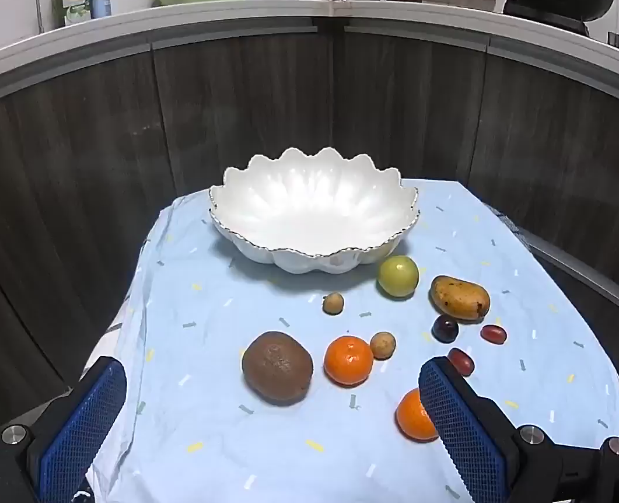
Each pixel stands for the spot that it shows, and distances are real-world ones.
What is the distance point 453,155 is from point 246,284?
50.4 centimetres

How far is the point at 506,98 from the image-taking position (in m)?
0.530

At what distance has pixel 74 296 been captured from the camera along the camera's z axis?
587 mm

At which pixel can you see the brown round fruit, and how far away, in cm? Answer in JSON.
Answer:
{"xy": [277, 368], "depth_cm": 27.9}

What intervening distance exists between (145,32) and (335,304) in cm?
52.0

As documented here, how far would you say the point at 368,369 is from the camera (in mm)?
306

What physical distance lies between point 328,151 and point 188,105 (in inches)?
10.67

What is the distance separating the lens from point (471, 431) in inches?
3.03

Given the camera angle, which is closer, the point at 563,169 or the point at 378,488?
the point at 378,488

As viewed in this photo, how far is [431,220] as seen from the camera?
0.542 metres

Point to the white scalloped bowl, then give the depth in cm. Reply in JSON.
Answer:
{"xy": [314, 210], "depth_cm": 55.4}

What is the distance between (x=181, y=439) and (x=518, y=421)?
0.304m

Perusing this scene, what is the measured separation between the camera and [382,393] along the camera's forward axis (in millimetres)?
305

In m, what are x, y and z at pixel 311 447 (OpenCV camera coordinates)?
(0.005, 0.159, 0.261)

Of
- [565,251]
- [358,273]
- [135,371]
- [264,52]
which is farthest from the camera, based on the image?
[264,52]

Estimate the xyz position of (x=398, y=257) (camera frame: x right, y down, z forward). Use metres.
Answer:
(0.101, 0.007, 0.399)

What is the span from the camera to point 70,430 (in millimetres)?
64

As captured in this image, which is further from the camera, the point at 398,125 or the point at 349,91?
the point at 349,91

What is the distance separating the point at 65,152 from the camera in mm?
469
